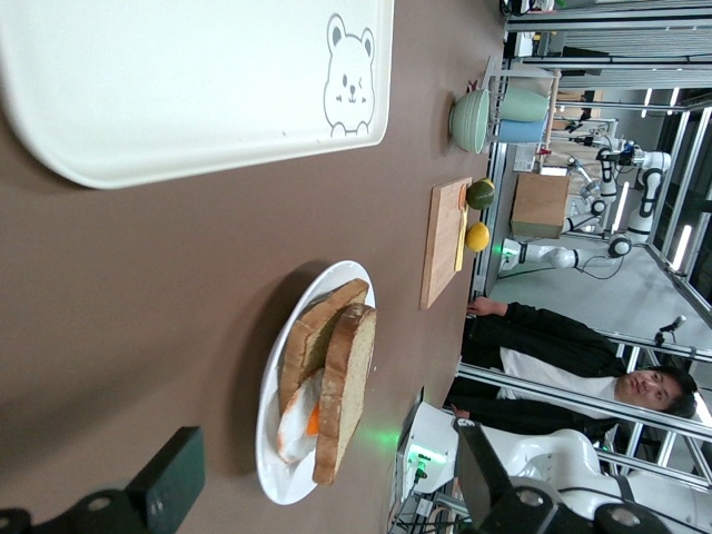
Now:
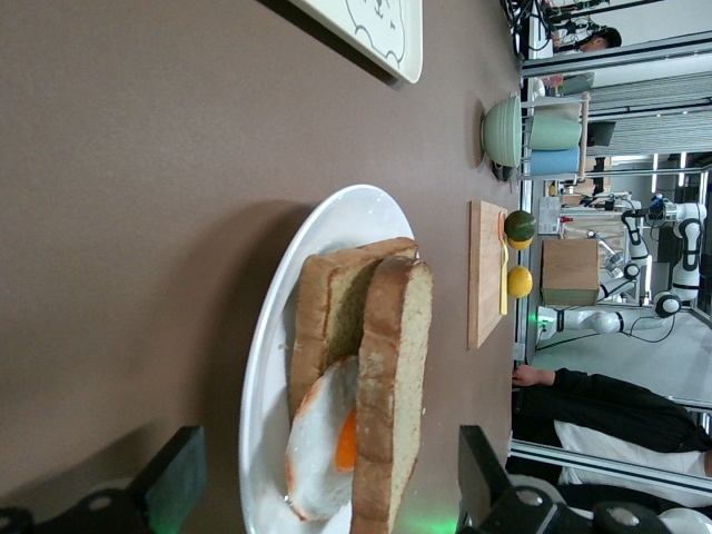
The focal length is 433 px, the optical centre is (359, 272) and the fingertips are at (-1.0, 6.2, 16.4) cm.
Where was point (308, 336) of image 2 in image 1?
[292, 365]
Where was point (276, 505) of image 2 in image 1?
[272, 456]
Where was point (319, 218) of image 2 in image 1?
[302, 305]
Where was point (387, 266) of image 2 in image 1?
[342, 325]
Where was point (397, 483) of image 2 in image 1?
[342, 445]
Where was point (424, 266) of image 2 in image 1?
[368, 315]
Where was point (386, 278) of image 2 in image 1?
[340, 336]
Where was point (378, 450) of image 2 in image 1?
[331, 432]
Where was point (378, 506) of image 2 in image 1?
[329, 460]
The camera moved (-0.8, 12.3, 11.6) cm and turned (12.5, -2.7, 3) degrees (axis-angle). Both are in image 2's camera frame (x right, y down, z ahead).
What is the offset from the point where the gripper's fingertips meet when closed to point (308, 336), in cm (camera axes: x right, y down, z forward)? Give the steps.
Same point in image 1: (292, 365)
Lens distortion: small
Corrected for the turn = (292, 365) rotated by (-12.5, 2.7, -3) degrees = (316, 473)
Shift in y = 473 - 336 = 137 px
Pixels from centre = 473 - 272 = 201 px
Depth = (focal length * move down - pixels from centre * move ahead) / shift = (433 * 12.3 - 201 * 11.6) / 137 = (5325.9 - 2331.6) / 137 = 2994.3 / 137 = 21.9 cm
Right of the camera = (x - centre x) * depth / focal length = (308 - 359) * 21.9 / 433 = -2.6 cm
Down from the camera = (y - centre y) * depth / focal length = (336 - 272) * 21.9 / 433 = 3.2 cm
From the fingertips = (right, down, depth) - fingertips = (-2.6, 3.2, 21.9) - (-1.0, 6.2, 16.4) = (-1.6, -3.0, 5.5) cm
Between the fingers? no
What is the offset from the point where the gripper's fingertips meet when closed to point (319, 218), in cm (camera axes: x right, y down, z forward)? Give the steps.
Same point in image 1: (302, 305)
Lens distortion: small
Corrected for the turn = (302, 305) rotated by (-12.5, 2.7, -3) degrees = (325, 405)
Shift in y = 405 - 218 = 187 px
Pixels from centre = 405 - 272 = 133 px
Depth = (focal length * move down - pixels from centre * move ahead) / shift = (433 * 12.3 - 133 * 11.6) / 187 = (5325.9 - 1542.8) / 187 = 3783.1 / 187 = 20.2 cm
Right of the camera = (x - centre x) * depth / focal length = (319 - 359) * 20.2 / 433 = -1.9 cm
Down from the camera = (y - centre y) * depth / focal length = (218 - 272) * 20.2 / 433 = -2.5 cm
From the fingertips = (right, down, depth) - fingertips = (-1.9, -2.5, 20.2) - (-1.0, 6.2, 16.4) = (-0.9, -8.7, 3.8) cm
Between the fingers? no
